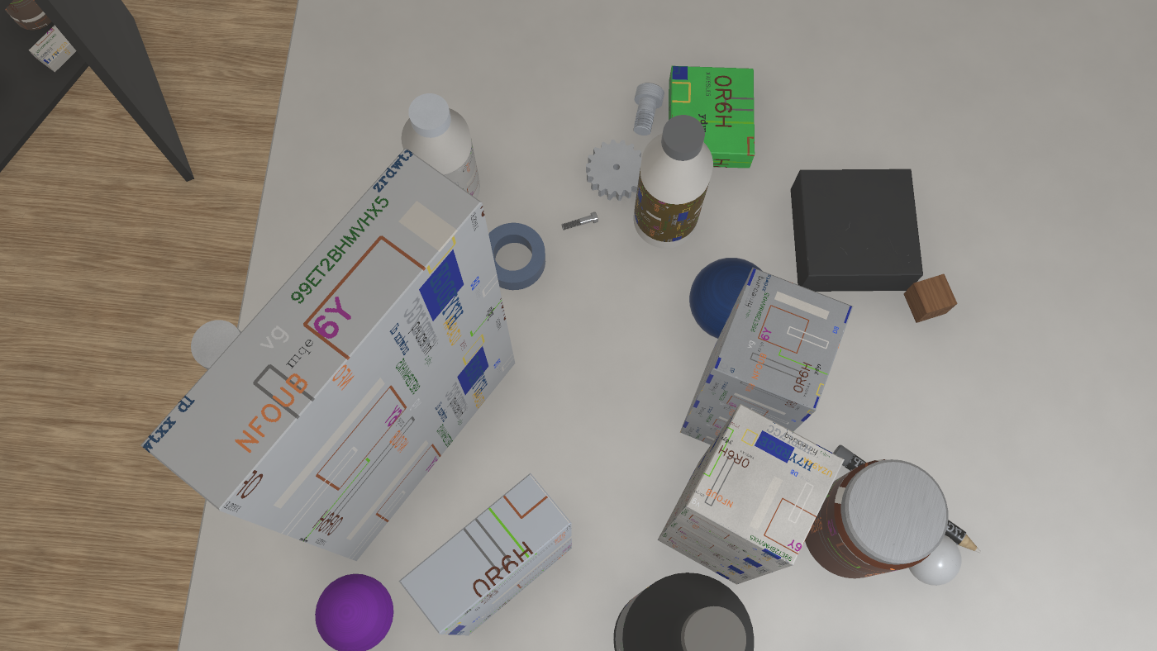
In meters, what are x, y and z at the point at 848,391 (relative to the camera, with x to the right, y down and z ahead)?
(0.220, 0.054, 0.849)

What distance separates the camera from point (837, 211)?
33.51 inches

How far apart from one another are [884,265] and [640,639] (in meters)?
0.393

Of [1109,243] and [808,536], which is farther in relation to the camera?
[1109,243]

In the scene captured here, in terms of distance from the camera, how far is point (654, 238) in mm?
869

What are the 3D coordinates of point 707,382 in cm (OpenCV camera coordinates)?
(8.3, 3.7, 67.3)

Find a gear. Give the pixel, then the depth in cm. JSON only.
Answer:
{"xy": [614, 169], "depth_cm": 89.2}

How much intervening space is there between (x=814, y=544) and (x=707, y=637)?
0.301 meters

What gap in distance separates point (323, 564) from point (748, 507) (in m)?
0.366

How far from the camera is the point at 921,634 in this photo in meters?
0.794

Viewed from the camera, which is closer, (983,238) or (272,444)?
(272,444)

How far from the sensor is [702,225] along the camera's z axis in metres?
0.891

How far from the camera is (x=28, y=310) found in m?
1.697

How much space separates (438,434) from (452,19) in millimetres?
398

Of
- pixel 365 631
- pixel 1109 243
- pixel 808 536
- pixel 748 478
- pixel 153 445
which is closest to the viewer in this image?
pixel 153 445

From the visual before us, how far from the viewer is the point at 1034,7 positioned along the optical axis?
3.132ft

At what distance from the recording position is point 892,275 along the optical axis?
837mm

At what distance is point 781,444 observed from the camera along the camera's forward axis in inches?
24.34
